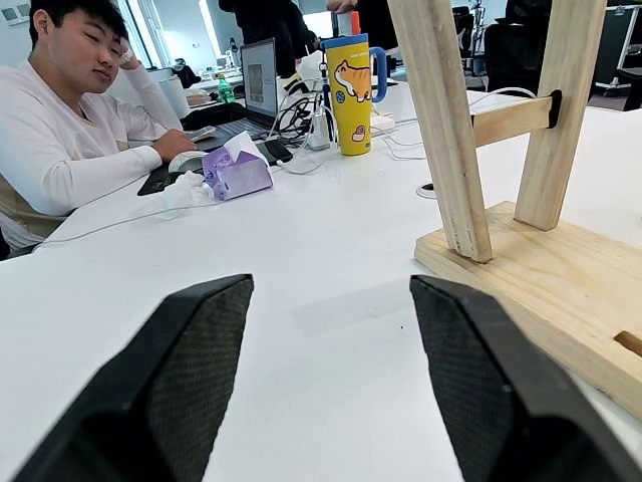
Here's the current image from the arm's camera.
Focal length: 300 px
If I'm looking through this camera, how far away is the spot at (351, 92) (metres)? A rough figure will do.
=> 0.60 metres
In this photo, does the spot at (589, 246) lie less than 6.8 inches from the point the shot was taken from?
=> no
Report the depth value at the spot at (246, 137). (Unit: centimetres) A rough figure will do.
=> 60 centimetres
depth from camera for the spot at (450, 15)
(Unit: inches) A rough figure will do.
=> 7 inches
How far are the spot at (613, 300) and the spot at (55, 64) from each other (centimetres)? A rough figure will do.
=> 109 centimetres
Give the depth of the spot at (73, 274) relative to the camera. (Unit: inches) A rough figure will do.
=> 16 inches
